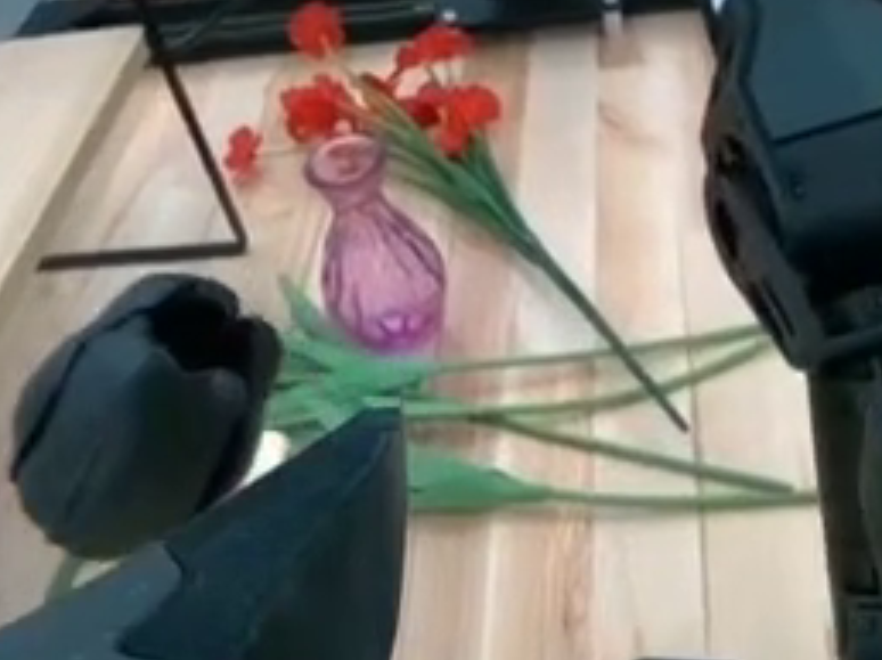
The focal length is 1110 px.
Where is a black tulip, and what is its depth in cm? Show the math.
Pixel: (145, 422)
Endpoints: (28, 518), (259, 320)
Size in the image = sqrt((259 - 28)^2 + (518 - 320)^2) = 304 px
Physical size: about 4.2 cm
Distance = focal length * physical size / size in the image = 1110 * 4.2 / 304 = 15.3 cm
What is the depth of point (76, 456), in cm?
14.8
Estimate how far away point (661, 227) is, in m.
0.594
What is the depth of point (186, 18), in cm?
80.2
